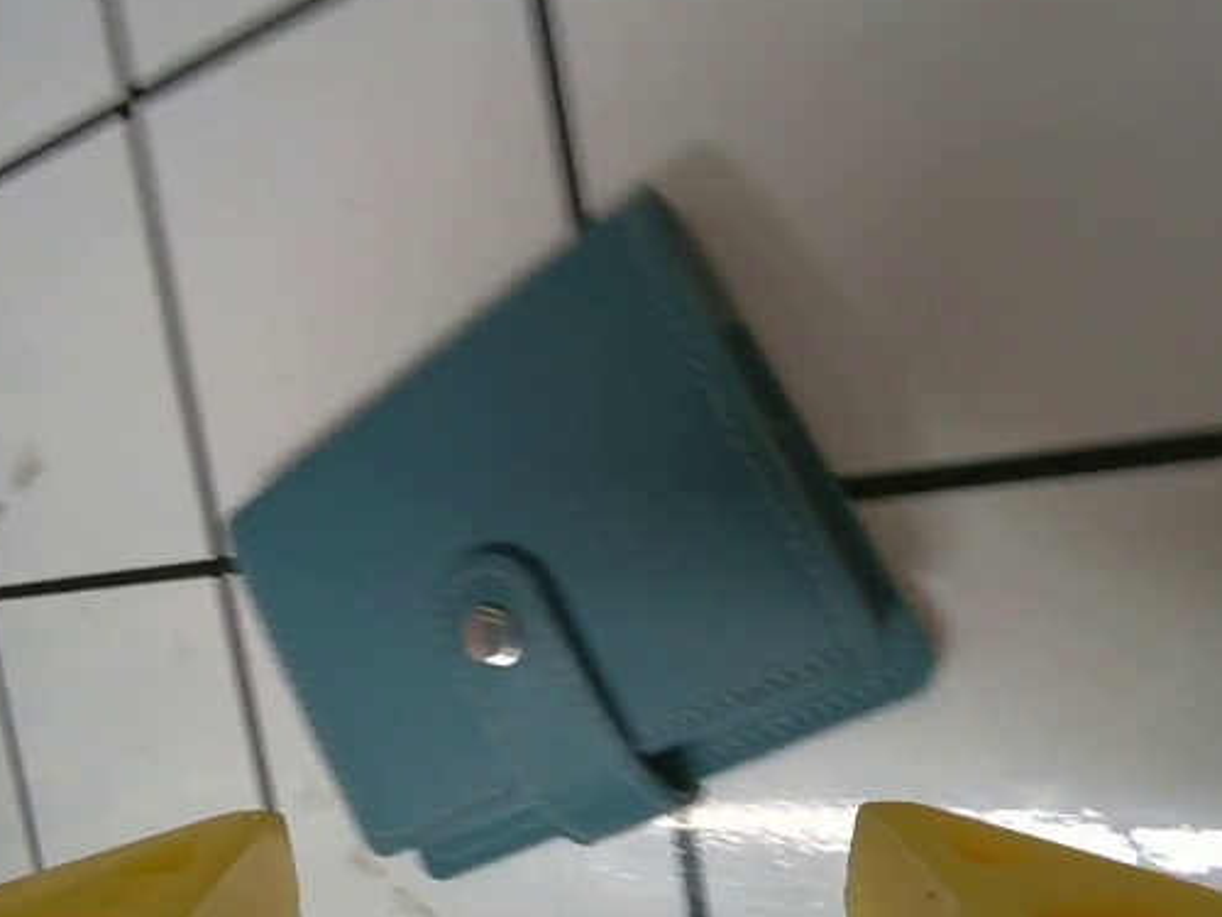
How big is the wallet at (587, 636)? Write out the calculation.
Actual size ≈ 7.9 cm
Opposite edges: (427, 361), (683, 801)
Size in pixels = √((683 - 427)² + (801 - 361)²) = 509 px
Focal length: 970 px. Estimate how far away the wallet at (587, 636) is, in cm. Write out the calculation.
Distance = focal length × actual size / size in pixels = 970 × 7.9 / 509 = 15.1 cm
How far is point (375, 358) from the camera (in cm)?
17.8
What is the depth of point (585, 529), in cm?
14.2
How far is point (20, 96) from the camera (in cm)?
22.0
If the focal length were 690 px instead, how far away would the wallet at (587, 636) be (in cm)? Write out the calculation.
Distance = focal length × actual size / size in pixels = 690 × 7.9 / 509 = 10.7 cm
